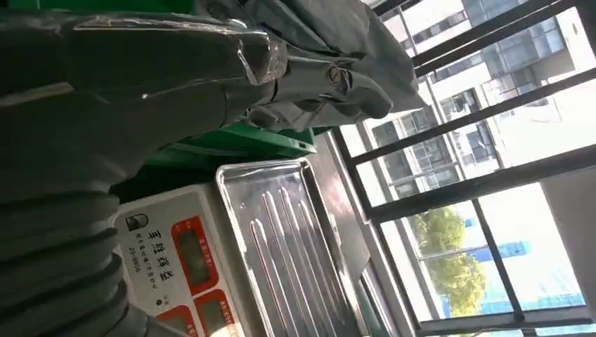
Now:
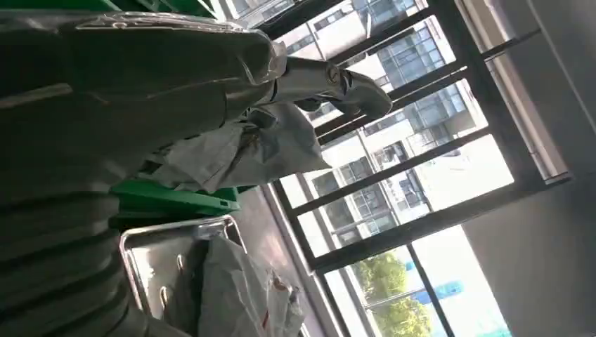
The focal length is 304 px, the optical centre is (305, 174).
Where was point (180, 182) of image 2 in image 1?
[266, 121]
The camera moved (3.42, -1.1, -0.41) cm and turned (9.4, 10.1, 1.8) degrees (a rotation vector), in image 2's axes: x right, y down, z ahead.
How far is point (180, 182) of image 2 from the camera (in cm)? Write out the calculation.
Match in image 1: (266, 121)
Lens distortion: small
Without the rotation = (266, 121) rotated by (-9.4, -10.1, -1.8) degrees = (210, 173)
Disparity in x = 210 - 180 = 30 px
Pixels from centre = 210 - 305 = -95 px
Depth = (focal length · move right - pixels from centre · move ahead) / disparity = (304 · 3.42 - (-95) · (-0.41)) / 30 = (1039.68 - 38.95) / 30 = 1000.73 / 30 = 33.4 cm
